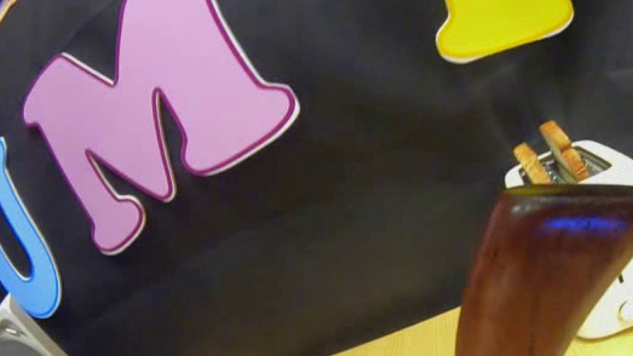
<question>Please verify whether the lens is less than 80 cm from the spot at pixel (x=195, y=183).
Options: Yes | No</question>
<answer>Yes</answer>
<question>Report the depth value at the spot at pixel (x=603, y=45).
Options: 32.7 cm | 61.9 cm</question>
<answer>32.7 cm</answer>
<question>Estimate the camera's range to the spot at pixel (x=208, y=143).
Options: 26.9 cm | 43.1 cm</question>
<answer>43.1 cm</answer>
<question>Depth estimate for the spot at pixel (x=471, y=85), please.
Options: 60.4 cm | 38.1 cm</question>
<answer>38.1 cm</answer>
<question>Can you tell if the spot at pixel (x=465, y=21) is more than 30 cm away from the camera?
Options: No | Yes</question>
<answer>Yes</answer>
